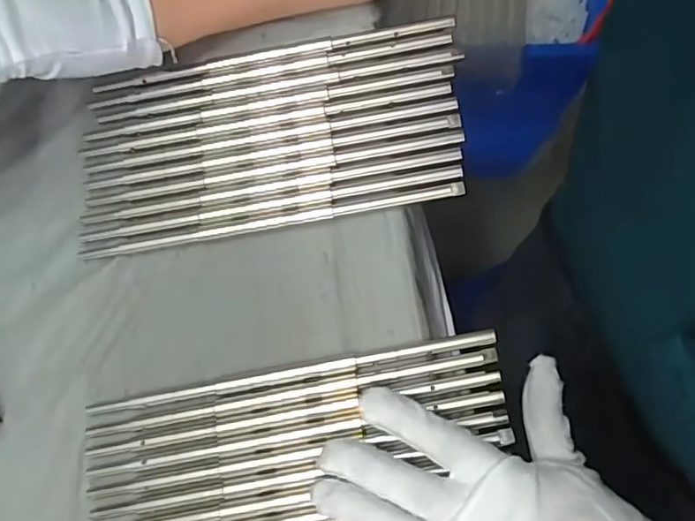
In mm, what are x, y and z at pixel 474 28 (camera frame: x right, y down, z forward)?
(158, -288, 720)

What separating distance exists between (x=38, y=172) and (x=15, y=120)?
4.2 cm

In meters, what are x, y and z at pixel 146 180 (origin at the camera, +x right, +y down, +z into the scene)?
(-0.113, -0.045, 0.340)

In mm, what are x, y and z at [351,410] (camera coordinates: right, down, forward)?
(2, 76, 297)

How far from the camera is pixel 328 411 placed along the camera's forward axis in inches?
11.78

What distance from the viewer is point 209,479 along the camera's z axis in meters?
0.300

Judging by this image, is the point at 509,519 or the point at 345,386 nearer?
the point at 509,519

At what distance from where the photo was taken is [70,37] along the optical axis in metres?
0.290

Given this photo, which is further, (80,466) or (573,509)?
(80,466)

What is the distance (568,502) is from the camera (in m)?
0.249

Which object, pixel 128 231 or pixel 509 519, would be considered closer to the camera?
pixel 509 519

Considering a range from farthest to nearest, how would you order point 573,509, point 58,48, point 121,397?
point 121,397, point 58,48, point 573,509

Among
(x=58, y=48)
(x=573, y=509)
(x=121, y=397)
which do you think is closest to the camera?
(x=573, y=509)

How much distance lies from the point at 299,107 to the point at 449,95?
0.084m

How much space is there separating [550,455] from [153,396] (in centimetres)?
20.3

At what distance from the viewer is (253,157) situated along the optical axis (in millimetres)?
332

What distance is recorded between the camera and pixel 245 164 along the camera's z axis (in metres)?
0.333

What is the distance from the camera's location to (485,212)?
3.443 feet

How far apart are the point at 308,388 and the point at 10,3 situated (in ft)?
0.745

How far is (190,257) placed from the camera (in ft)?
1.083

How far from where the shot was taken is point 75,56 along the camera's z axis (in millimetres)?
294

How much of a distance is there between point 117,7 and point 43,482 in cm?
24.5

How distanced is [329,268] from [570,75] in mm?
581
